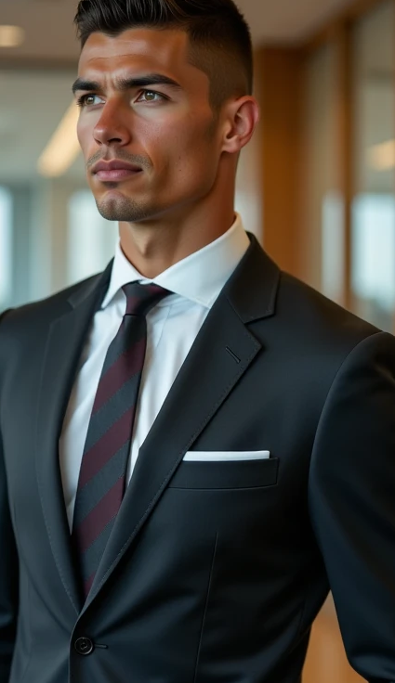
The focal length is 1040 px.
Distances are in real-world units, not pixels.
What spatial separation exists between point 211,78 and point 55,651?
0.74 meters

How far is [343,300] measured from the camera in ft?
18.8

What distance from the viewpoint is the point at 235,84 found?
4.49 feet

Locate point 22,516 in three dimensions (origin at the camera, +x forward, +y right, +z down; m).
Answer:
(1.29, -0.22, 0.22)

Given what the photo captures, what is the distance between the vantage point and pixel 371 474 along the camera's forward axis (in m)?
1.16

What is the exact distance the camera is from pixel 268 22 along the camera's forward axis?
237 inches

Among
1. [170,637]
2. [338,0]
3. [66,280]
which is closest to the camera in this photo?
[170,637]

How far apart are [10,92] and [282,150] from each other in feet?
6.07

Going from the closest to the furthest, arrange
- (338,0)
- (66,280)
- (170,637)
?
(170,637) → (338,0) → (66,280)

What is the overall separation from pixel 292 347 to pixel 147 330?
0.67 ft

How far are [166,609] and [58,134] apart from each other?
24.5ft

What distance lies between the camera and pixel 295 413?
1184mm

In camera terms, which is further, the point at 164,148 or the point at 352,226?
the point at 352,226

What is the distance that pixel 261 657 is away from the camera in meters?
1.18

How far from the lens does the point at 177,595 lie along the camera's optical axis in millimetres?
1161

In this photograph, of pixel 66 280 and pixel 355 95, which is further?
pixel 66 280

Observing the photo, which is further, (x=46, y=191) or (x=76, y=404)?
(x=46, y=191)

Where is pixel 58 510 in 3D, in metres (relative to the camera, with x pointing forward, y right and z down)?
(1.23, -0.17, 0.20)

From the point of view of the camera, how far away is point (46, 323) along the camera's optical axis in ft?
4.74

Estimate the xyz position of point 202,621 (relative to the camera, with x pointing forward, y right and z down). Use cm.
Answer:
(116, 1, 32)

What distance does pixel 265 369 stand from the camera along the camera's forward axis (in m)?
1.23

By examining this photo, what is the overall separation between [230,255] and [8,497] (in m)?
0.45

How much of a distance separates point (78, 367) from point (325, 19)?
5009 millimetres
